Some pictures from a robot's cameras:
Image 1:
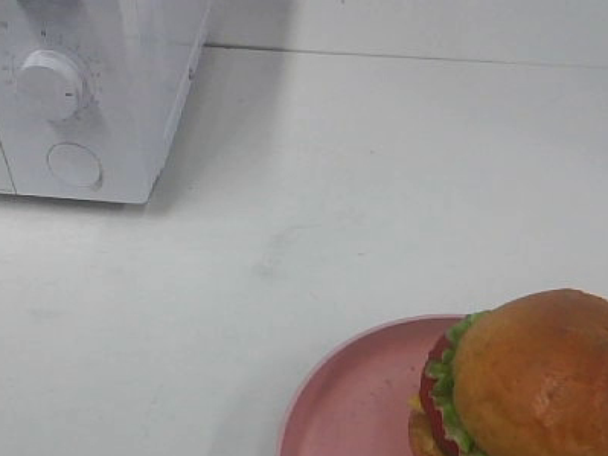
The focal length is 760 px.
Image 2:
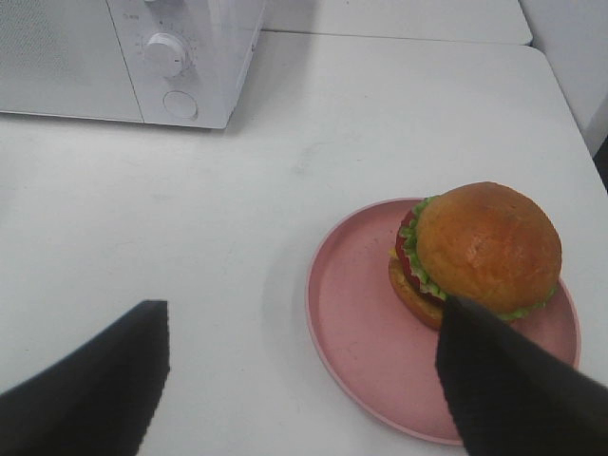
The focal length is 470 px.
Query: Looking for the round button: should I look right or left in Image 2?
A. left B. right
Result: A
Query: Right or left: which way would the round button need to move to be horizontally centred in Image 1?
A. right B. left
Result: A
